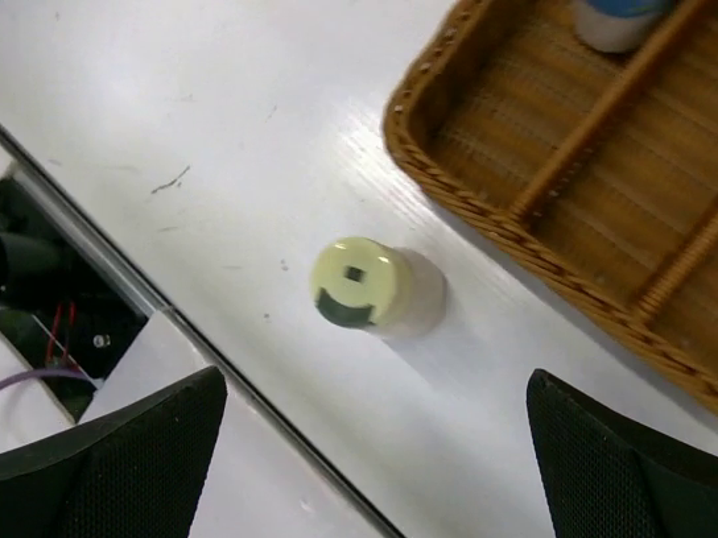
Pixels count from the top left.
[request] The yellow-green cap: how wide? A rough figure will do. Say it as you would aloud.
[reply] Five centimetres.
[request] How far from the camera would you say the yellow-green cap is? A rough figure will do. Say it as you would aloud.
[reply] Twenty-six centimetres.
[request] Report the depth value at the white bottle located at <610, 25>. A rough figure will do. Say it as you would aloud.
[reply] Thirty centimetres.
